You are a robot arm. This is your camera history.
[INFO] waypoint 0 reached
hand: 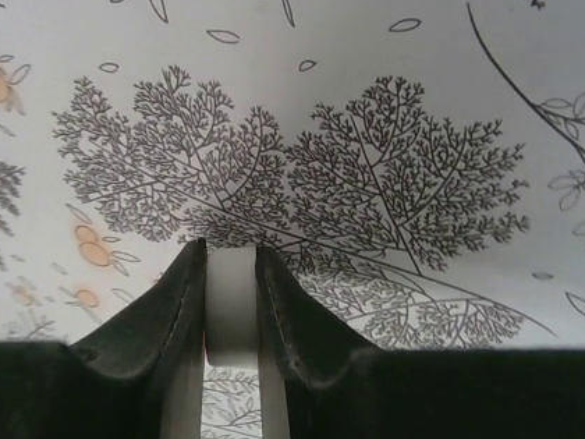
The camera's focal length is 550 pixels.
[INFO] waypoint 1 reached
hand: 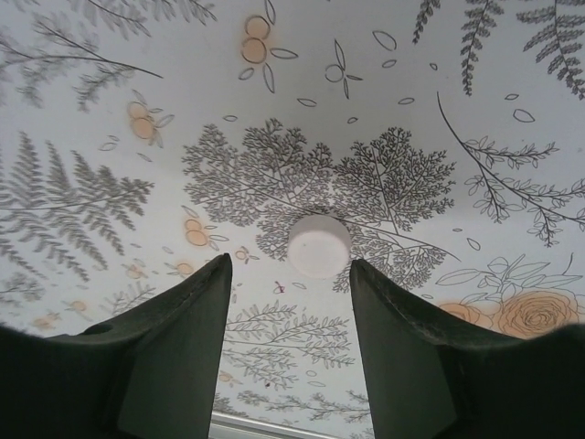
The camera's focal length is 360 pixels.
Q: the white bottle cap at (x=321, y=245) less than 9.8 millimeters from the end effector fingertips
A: No.
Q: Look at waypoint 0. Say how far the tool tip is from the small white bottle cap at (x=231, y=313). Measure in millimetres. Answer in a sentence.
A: From the end effector fingertips to the small white bottle cap at (x=231, y=313) it is 22 millimeters.
